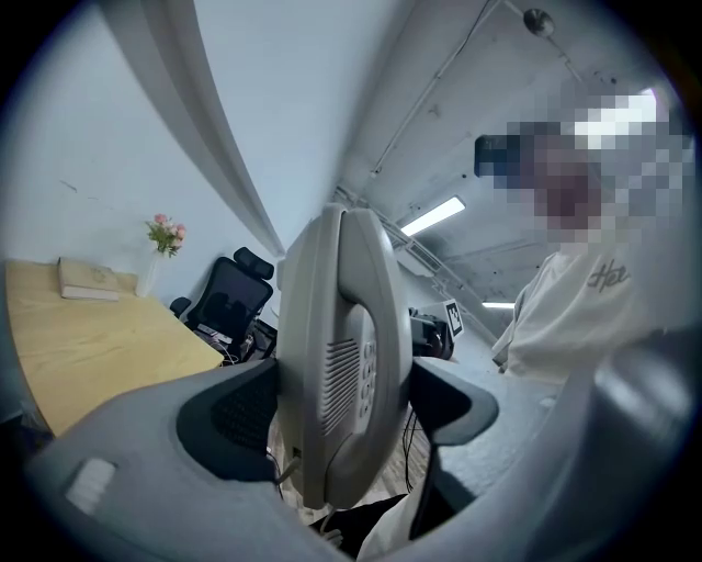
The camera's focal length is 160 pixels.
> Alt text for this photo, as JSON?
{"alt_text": "Fisheye view of a gripper holding a corded phone in an office, with a person in a pale sweatshirt nearby"}
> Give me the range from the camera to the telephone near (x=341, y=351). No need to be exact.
The camera is 0.1m from the telephone near (x=341, y=351).
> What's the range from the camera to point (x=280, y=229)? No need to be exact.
Somewhere near 1.7m.
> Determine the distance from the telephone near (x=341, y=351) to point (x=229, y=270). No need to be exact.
About 1.5m, straight-line.
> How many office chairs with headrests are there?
There is one office chair with a headrest.
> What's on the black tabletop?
The tabletop is light wood, with a book and a vase on it.
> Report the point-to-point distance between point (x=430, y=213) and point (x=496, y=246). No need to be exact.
Close to 1.5m.
